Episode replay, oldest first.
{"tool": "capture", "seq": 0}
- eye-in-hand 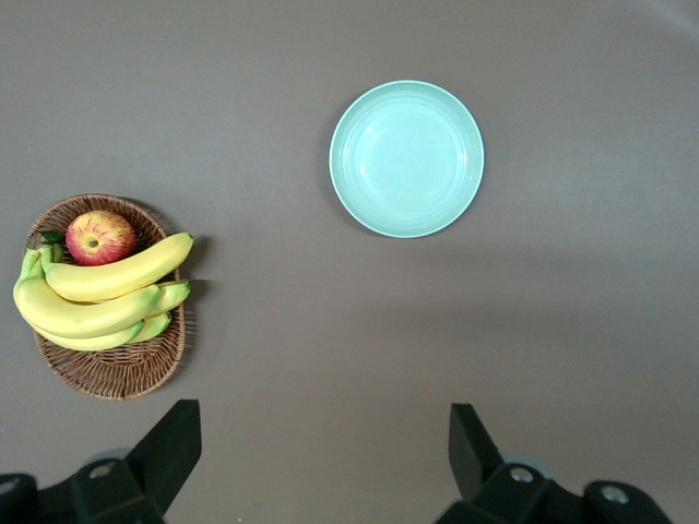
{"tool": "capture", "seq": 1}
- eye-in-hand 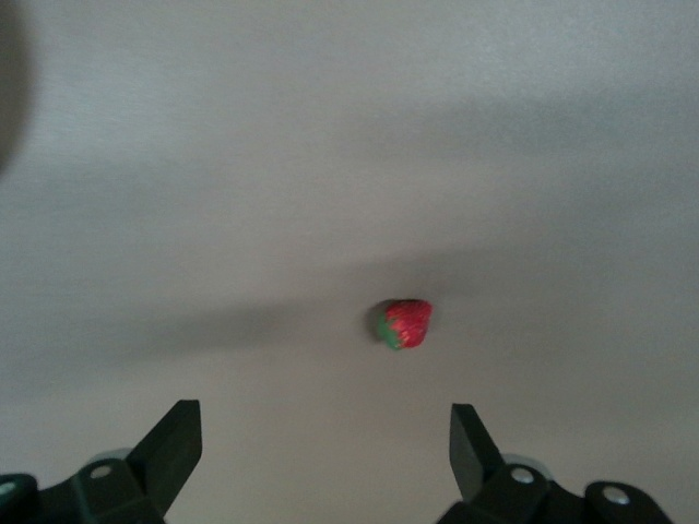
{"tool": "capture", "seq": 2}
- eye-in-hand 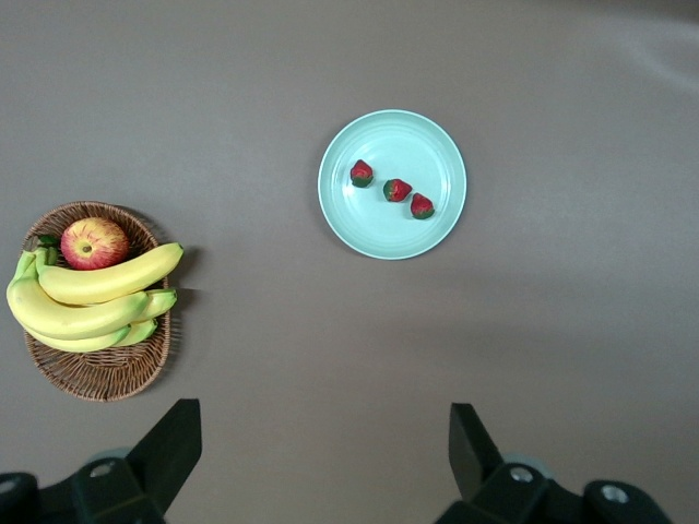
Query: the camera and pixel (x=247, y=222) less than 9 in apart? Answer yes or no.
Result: no
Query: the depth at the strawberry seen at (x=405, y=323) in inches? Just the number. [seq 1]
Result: 10.4
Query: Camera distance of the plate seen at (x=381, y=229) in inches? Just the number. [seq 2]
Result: 23.3
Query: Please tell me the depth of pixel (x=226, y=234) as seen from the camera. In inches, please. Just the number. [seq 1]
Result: 10.3
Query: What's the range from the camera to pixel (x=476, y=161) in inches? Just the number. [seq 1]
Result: 10.2
